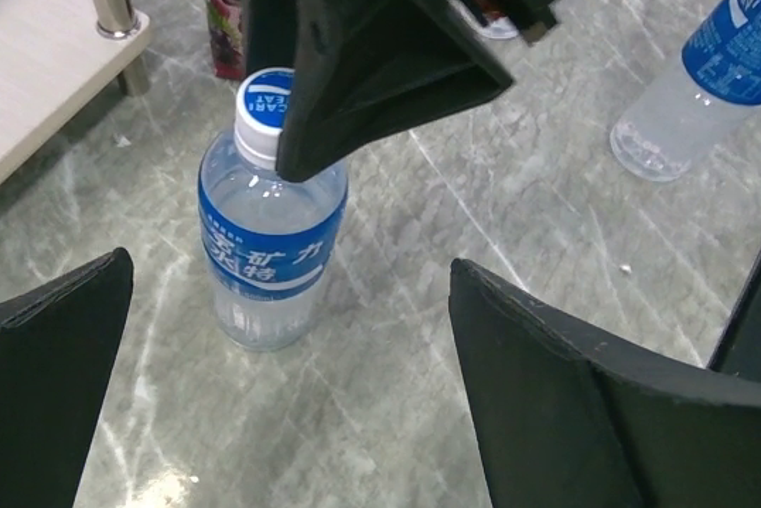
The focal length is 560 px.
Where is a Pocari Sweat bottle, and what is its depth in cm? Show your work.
Position in the image: (270, 228)
Edges: (200, 210), (343, 210)
Span in pixels = 343 − 200 = 143 px
Real span ≈ 5.8 cm
Distance = focal length × real span ÷ span in pixels = 560 × 5.8 ÷ 143 = 22.7 cm
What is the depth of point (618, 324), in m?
0.38
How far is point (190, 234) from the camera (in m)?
0.39
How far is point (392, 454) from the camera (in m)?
0.32
